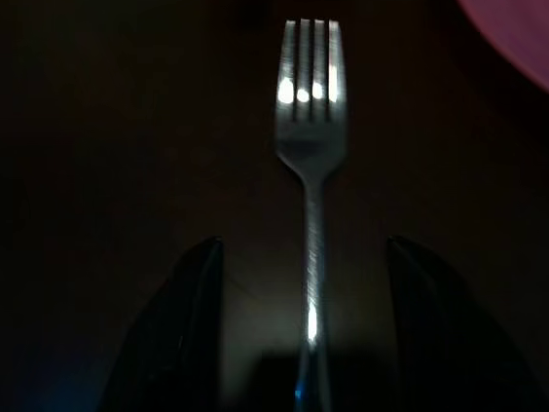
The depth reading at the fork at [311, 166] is 0.123 metres.
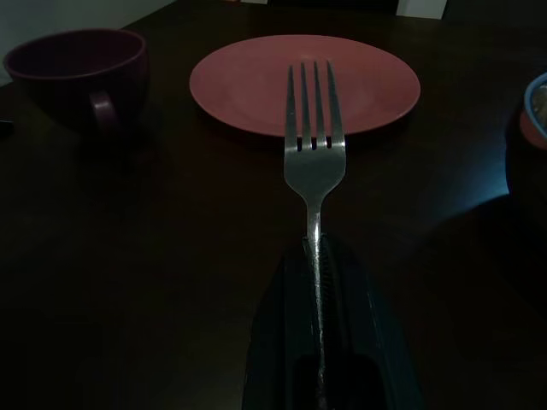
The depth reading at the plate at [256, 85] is 0.345 metres.
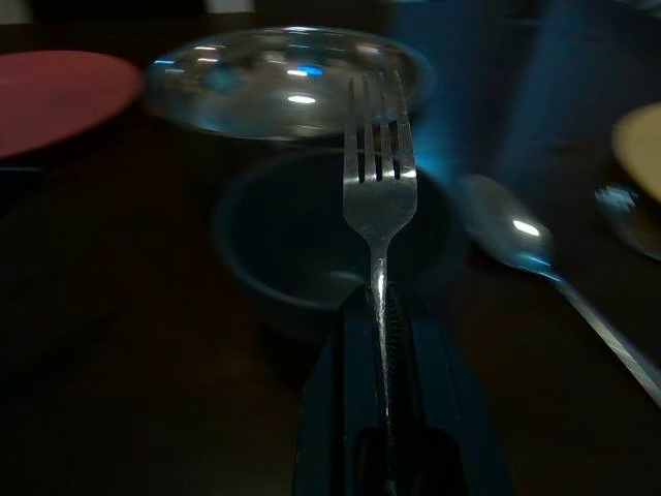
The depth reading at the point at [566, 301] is 0.212 metres.
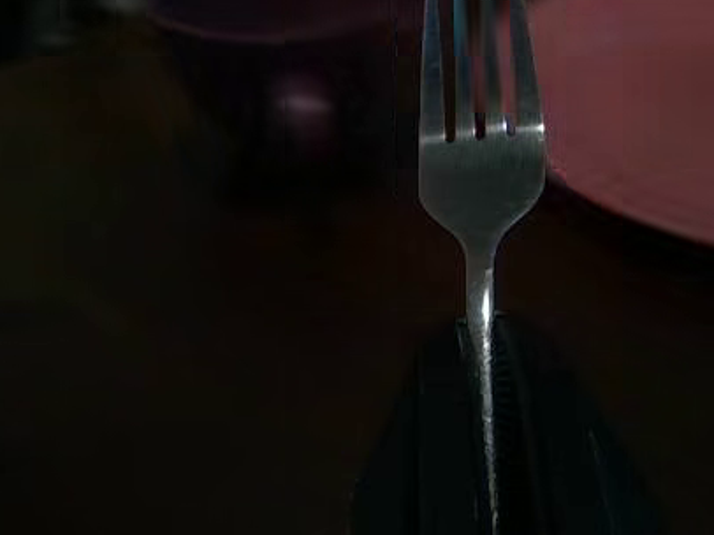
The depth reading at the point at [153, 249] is 0.246 metres.
